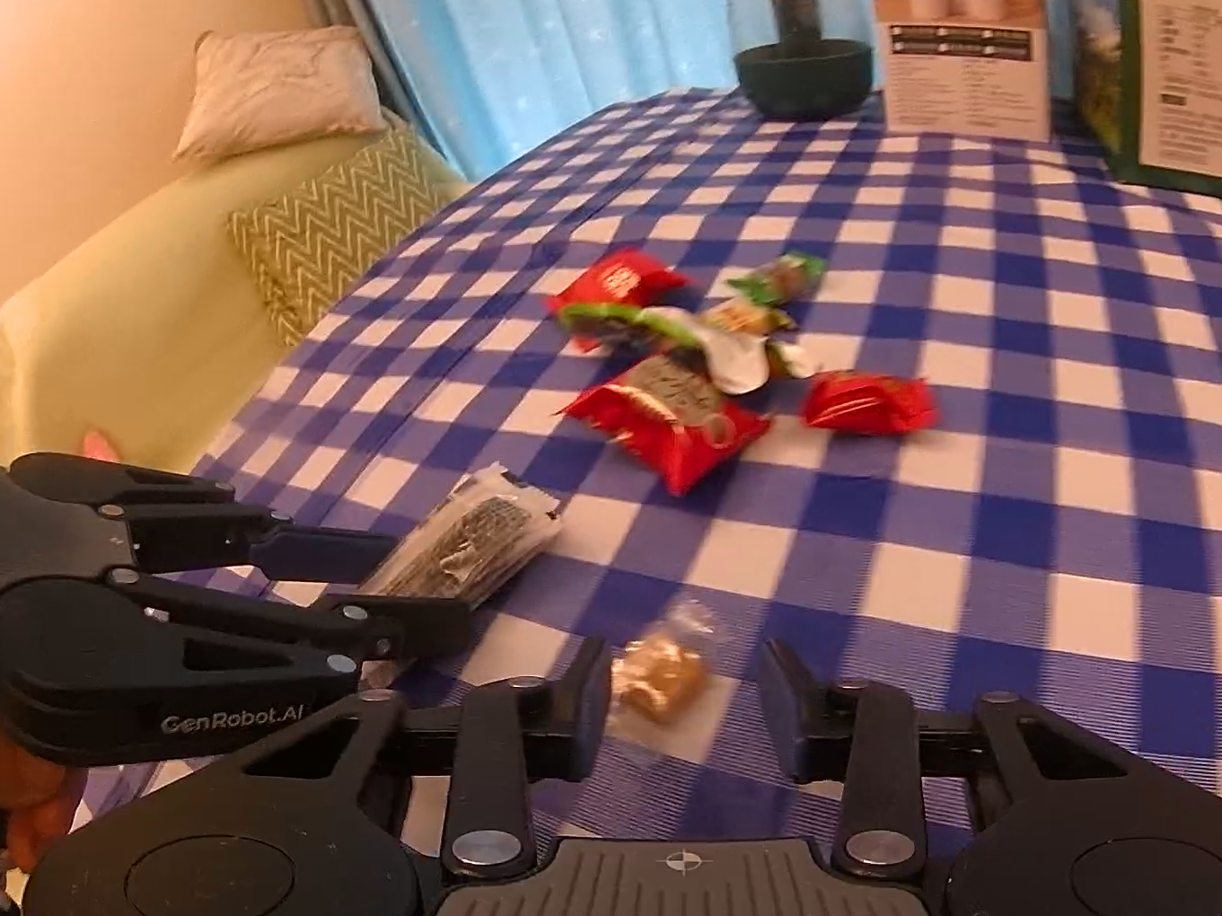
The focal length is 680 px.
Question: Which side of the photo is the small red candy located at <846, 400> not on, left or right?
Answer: left

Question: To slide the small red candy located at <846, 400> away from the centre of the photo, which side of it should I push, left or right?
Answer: left

